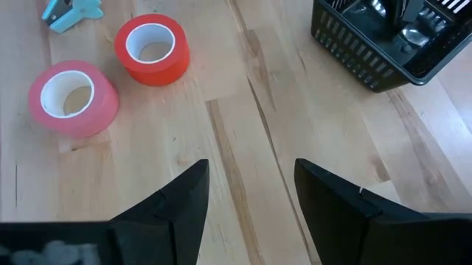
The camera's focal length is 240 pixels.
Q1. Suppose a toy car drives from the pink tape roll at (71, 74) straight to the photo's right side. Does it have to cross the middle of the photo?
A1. yes

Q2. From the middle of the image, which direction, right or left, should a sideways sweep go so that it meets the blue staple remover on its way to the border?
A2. left

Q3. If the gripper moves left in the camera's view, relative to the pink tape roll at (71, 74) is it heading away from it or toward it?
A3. toward it

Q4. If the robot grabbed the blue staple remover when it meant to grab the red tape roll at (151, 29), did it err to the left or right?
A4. left

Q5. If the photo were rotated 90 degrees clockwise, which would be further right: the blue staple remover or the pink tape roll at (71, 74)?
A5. the blue staple remover

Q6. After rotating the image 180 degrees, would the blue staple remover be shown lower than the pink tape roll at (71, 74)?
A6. yes

